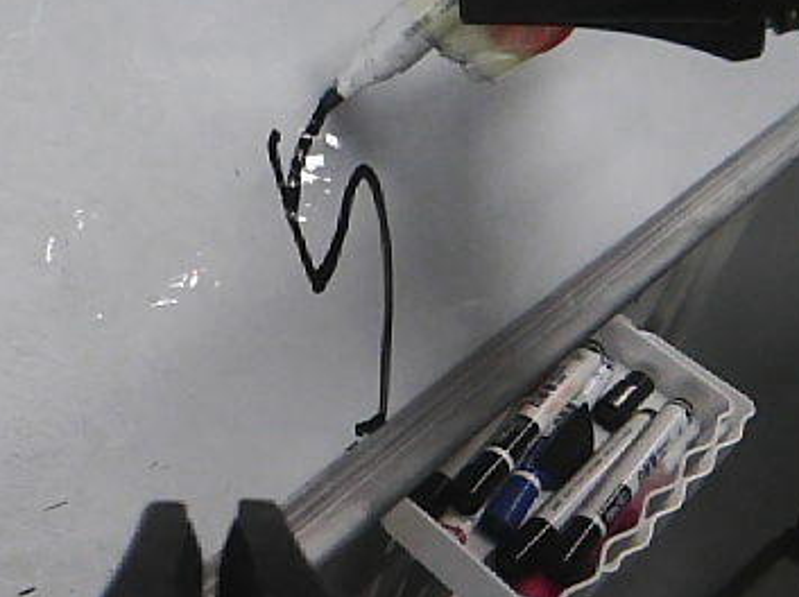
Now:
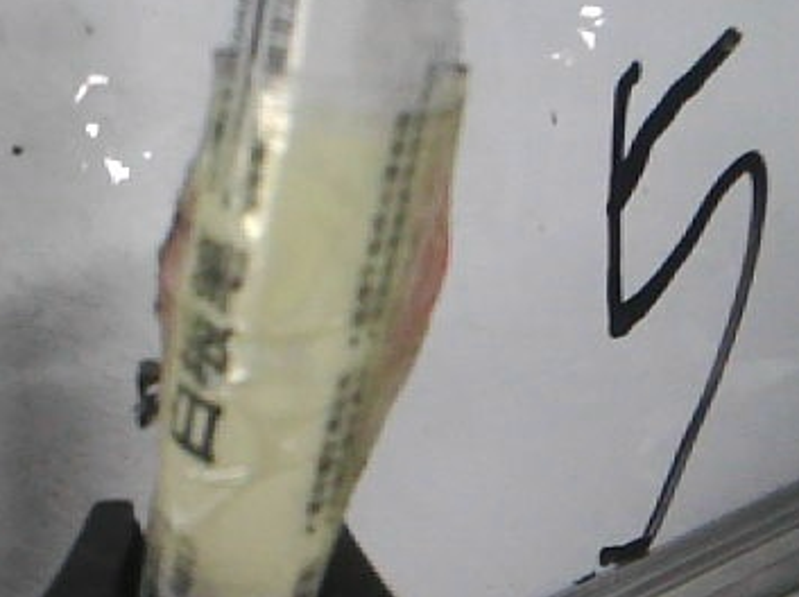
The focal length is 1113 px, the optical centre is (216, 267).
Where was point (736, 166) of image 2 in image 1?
[355, 176]
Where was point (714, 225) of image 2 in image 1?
[354, 215]
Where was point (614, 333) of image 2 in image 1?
[316, 291]
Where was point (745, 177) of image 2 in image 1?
[363, 181]
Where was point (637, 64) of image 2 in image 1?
[275, 130]
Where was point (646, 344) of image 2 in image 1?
[337, 295]
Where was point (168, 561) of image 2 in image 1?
moved
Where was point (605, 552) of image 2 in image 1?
[358, 427]
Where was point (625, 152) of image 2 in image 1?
[286, 183]
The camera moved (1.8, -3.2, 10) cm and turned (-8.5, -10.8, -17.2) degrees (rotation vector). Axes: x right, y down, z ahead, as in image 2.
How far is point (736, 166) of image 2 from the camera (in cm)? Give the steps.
Match in image 1: (355, 176)
Lens distortion: small
With the camera's turn undone = (355, 176) rotated by (8.5, 10.8, 17.2) degrees = (627, 82)
Parallax in x = 627 - 736 = -109 px
Pixels from centre = 627 - 216 = 411 px
Depth = (focal length * move right - pixels from centre * move ahead) / parallax = (1113 * 1.8 - 411 * 10) / (-109) = (2003.4 - 4110) / (-109) = -2106.6 / (-109) = 19.3 cm
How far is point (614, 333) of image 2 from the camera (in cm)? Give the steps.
Match in image 1: (316, 291)
Lens distortion: small
With the camera's turn undone = (316, 291) rotated by (8.5, 10.8, 17.2) degrees = (545, 187)
Parallax in y = 187 - 333 = -146 px
Pixels from centre = 187 - 267 = -80 px
Depth = (focal length * move down - pixels from centre * move ahead) / parallax = (1113 * (-3.2) - (-80) * 10) / (-146) = (-3561.6 - (-800)) / (-146) = -2761.6 / (-146) = 18.9 cm
